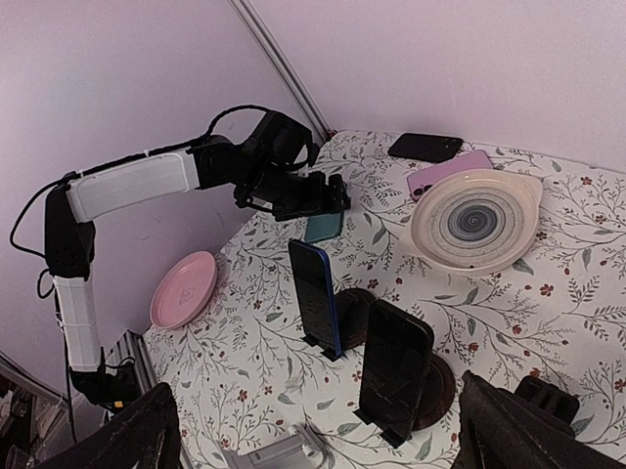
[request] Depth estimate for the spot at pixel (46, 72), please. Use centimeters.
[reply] approx. 46.6 centimeters
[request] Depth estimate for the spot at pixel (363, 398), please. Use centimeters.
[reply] approx. 32.1 centimeters
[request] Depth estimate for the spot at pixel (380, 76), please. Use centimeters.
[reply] approx. 58.9 centimeters
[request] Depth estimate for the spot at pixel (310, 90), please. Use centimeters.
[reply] approx. 79.5 centimeters
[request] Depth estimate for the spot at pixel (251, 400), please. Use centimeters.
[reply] approx. 42.4 centimeters
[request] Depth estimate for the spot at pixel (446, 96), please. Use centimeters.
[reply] approx. 51.0 centimeters
